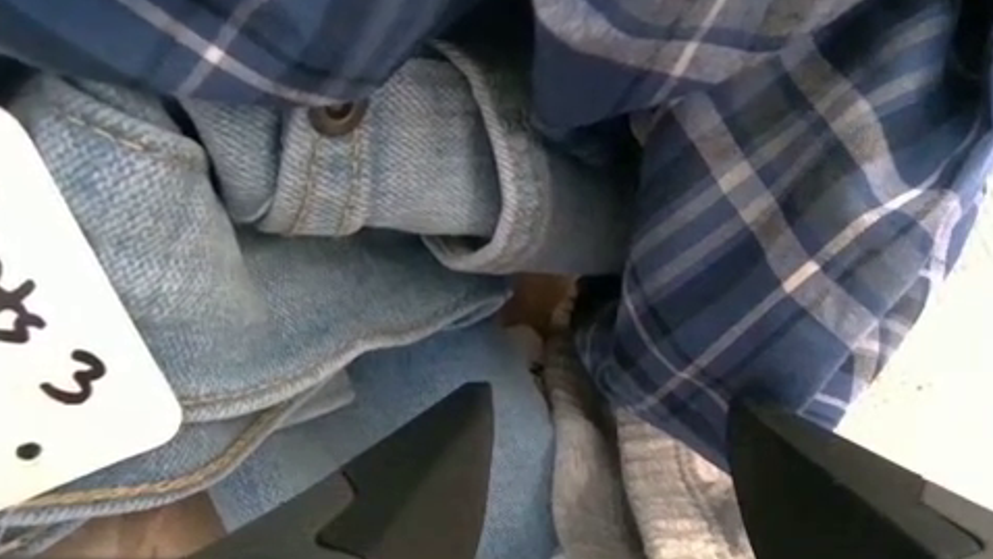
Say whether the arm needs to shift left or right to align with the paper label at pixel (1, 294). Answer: left
